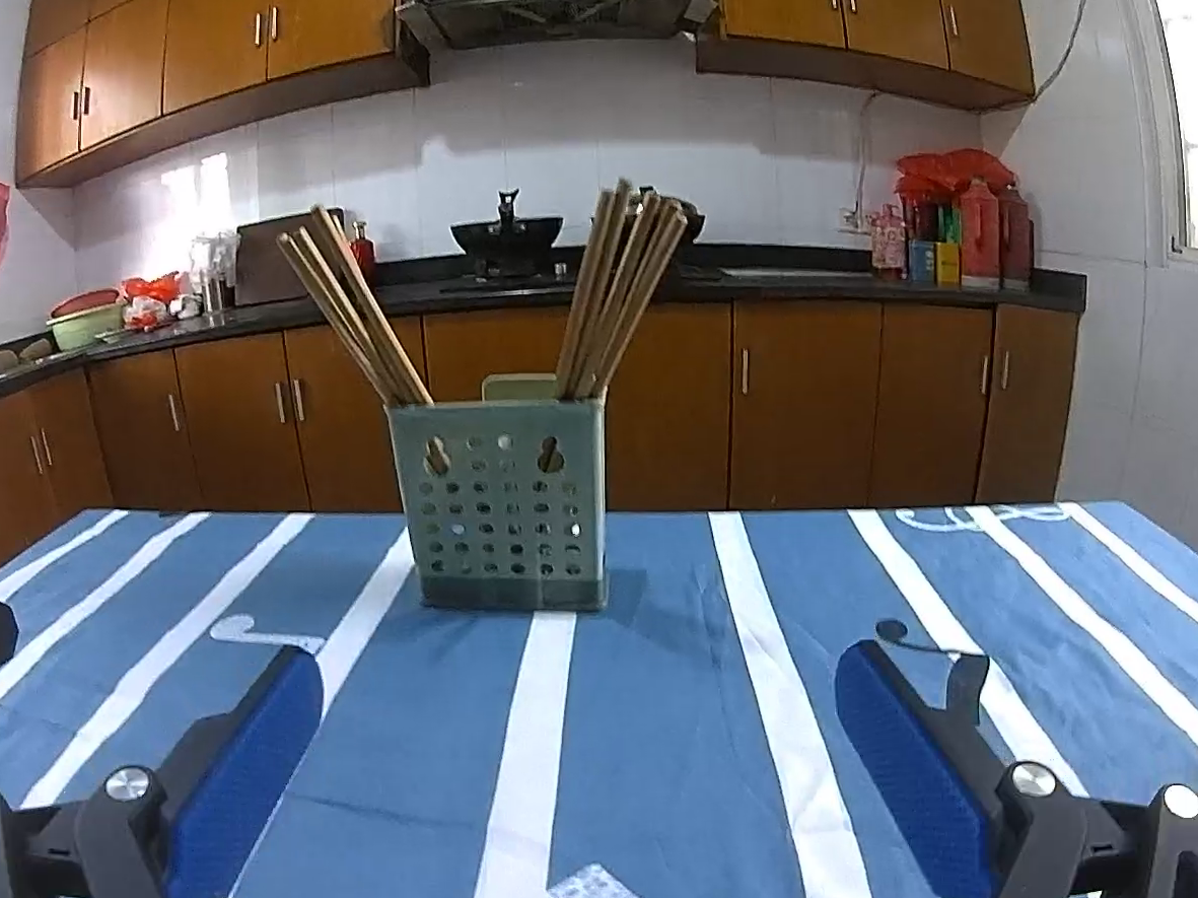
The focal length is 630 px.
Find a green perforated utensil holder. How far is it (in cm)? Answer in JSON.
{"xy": [501, 483], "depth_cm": 37.1}
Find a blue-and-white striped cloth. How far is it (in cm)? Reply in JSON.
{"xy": [569, 873], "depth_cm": 21.4}
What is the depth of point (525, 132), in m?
1.765
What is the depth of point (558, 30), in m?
1.559
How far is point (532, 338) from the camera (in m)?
1.450
